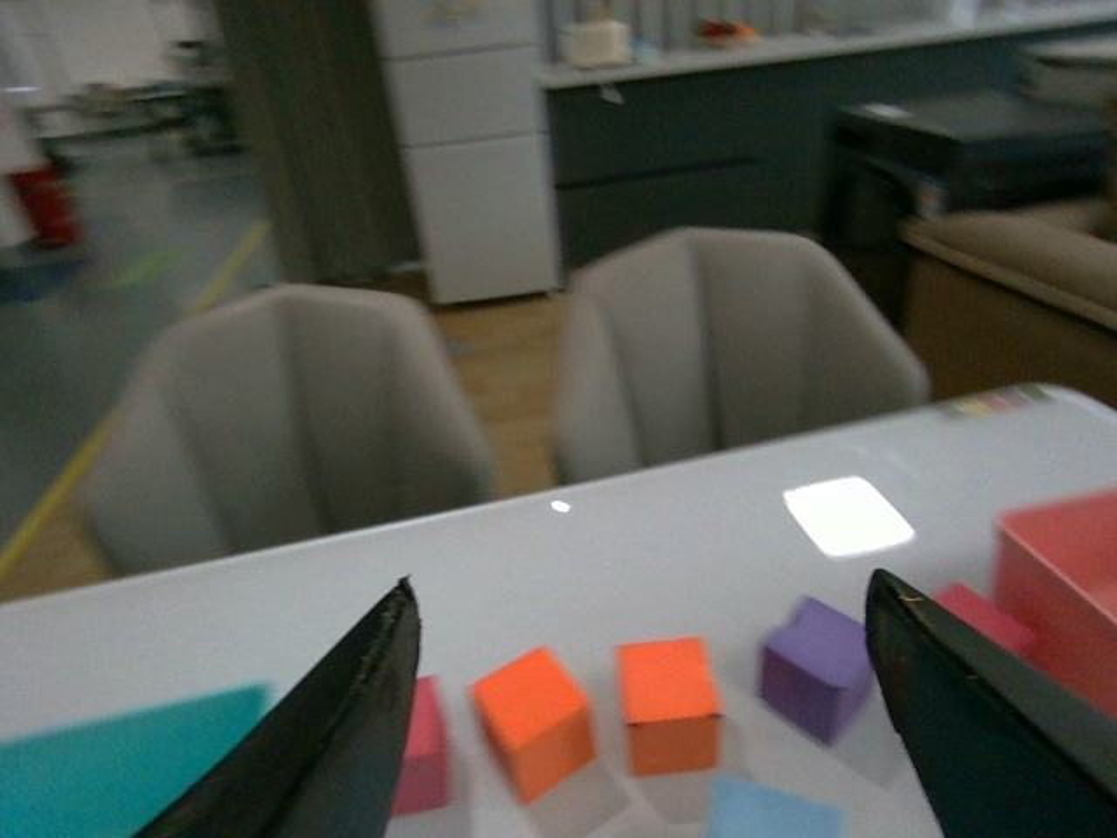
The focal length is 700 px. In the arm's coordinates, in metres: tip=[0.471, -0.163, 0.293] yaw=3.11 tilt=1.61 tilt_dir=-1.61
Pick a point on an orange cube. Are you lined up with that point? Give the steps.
Orange cube: at (533, 707)
Going straight down, the gripper lands: below the picture
Gap right in the picture: about -0.034 m
Gap up in the picture: about 0.220 m
Picture right, in the arm's axes = (cos(yaw), sin(yaw)) = (cos(3.11), sin(3.11)) = (-1.000, 0.032)
Picture up, in the arm's axes = (-sin(yaw), cos(yaw)) = (-0.032, -1.000)
Move = gap right * picture right + gap up * picture up = -0.034 * (-1.000, 0.032) + 0.220 * (-0.032, -1.000) = (0.027, -0.221) m
New position = tip + move = (0.471, -0.163) + (0.027, -0.221) = (0.498, -0.384) m
Length of the move = sqrt(0.027^2 + (-0.221)^2) = 0.223 m
Lined up (within 0.02 m)? 0.223 >= 0.02, so no
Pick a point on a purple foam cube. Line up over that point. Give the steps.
Purple foam cube: at (815, 671)
Going straight down, the gripper lands: below the picture
Gap right in the picture: about 0.145 m
Gap up in the picture: about 0.234 m
Picture right, in the arm's axes = (cos(yaw), sin(yaw)) = (cos(3.11), sin(3.11)) = (-1.000, 0.032)
Picture up, in the arm's axes = (-sin(yaw), cos(yaw)) = (-0.032, -1.000)
Move = gap right * picture right + gap up * picture up = 0.145 * (-1.000, 0.032) + 0.234 * (-0.032, -1.000) = (-0.152, -0.229) m
New position = tip + move = (0.471, -0.163) + (-0.152, -0.229) = (0.319, -0.392) m
Length of the move = sqrt((-0.152)^2 + (-0.229)^2) = 0.275 m
Lined up to begin with (within 0.02 m)? 0.275 >= 0.02, so no
